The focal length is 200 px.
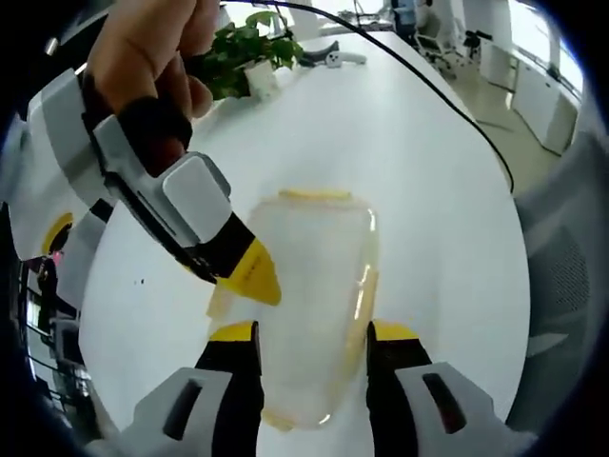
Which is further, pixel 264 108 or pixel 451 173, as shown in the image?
pixel 264 108

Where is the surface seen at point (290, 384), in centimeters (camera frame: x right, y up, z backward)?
(-1.9, -15.0, -15.4)

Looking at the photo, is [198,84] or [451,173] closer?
[198,84]

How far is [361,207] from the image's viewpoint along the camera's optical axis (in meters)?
0.227

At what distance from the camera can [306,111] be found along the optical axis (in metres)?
0.370

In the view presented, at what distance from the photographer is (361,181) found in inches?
9.65

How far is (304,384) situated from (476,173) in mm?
328

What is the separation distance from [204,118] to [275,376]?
0.788m

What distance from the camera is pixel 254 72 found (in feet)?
1.306

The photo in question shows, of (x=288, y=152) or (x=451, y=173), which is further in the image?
(x=288, y=152)

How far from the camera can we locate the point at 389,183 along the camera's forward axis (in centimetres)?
23.2

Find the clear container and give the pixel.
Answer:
(309,305)

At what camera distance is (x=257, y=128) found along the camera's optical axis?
39.4cm

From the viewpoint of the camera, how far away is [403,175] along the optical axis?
0.231 metres

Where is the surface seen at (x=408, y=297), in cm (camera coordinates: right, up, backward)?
(9.3, -6.4, -16.6)

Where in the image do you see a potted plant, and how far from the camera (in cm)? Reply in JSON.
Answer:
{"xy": [231, 65], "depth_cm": 36.0}

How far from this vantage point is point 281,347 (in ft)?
0.575

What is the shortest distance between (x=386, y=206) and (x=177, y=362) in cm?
34.4

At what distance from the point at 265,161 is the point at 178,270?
0.747 feet
